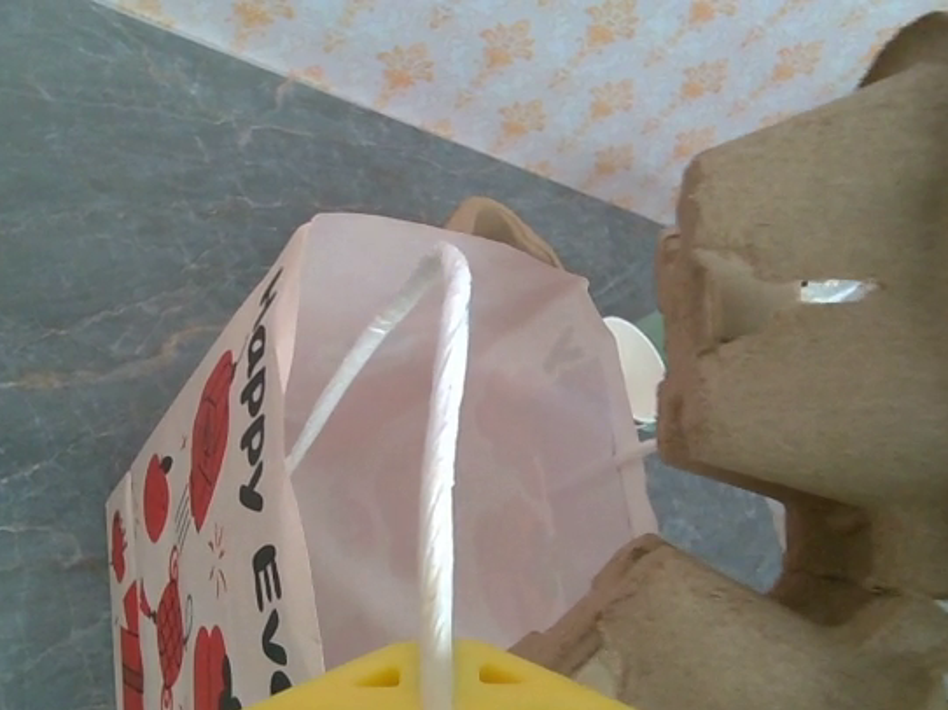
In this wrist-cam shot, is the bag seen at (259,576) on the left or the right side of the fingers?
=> Left, I think.
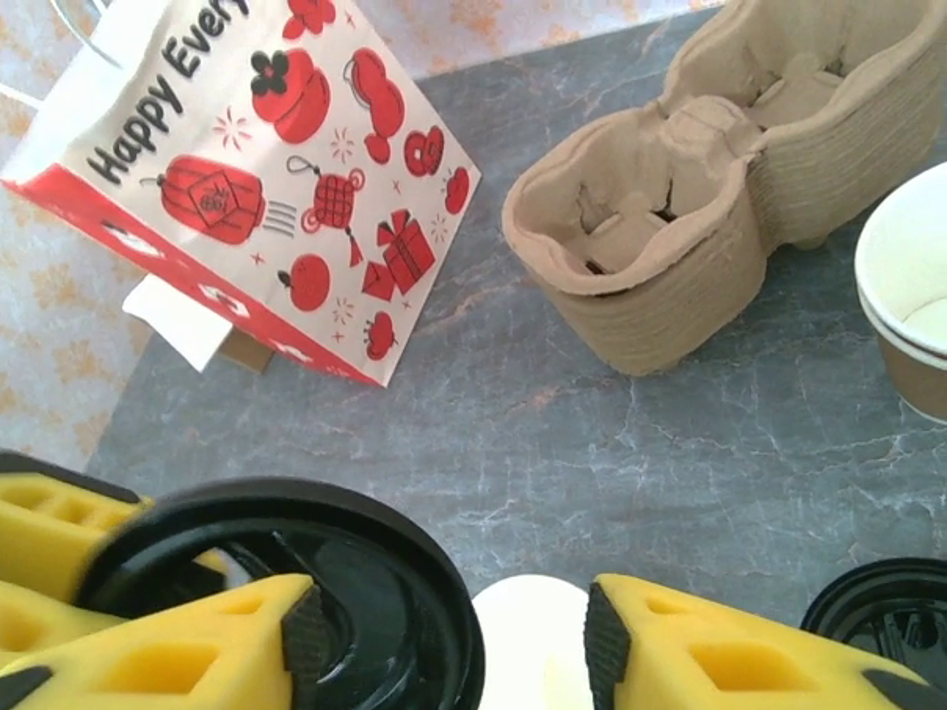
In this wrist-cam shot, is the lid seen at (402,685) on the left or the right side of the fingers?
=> Left, I think.
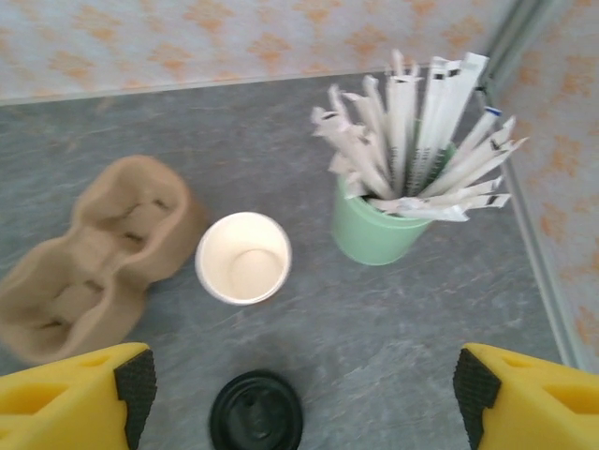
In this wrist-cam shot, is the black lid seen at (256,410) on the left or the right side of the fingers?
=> Left, I think.
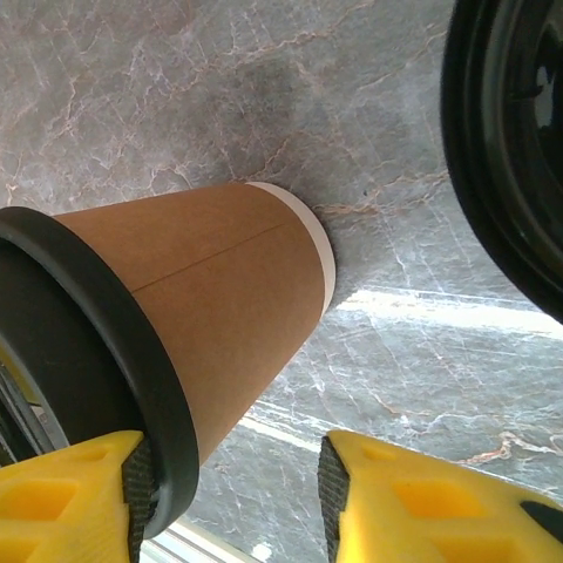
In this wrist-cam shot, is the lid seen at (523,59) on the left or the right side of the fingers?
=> Right, I think.
